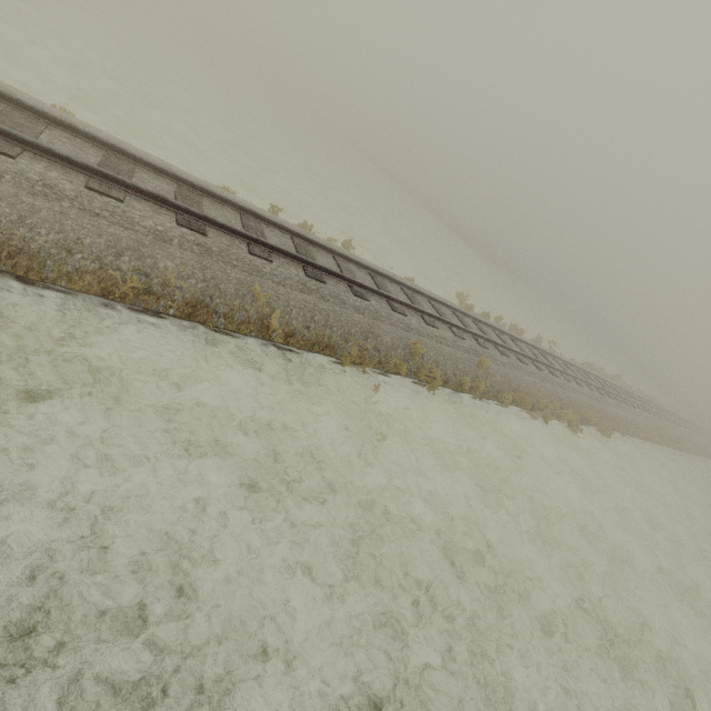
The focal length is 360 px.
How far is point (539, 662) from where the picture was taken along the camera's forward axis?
5633 millimetres

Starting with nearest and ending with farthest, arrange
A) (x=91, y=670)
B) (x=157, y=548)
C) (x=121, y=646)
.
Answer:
(x=91, y=670)
(x=121, y=646)
(x=157, y=548)

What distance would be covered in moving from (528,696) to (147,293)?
828 cm

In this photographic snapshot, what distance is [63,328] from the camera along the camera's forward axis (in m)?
5.19

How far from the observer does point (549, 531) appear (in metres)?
8.48

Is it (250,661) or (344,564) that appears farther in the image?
(344,564)

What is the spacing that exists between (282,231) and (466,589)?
29.0 feet

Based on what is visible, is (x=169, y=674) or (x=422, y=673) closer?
(x=169, y=674)

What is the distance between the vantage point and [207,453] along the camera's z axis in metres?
5.11

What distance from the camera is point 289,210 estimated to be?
1606cm

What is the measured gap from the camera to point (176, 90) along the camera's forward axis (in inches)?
799

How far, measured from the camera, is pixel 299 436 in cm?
638

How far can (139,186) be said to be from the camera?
21.2 feet

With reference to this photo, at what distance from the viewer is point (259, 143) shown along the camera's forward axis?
22.6 metres

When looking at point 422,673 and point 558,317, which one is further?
point 558,317

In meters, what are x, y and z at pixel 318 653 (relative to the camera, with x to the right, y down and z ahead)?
(-0.43, 3.43, 4.08)

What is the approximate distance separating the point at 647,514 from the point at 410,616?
12.5m

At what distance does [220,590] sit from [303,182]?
22088mm

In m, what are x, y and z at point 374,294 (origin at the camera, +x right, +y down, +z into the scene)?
(0.54, -1.69, 9.94)

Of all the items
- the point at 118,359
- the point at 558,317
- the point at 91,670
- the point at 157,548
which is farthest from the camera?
the point at 558,317

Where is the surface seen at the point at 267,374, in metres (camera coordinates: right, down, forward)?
(-1.75, 0.39, 7.05)
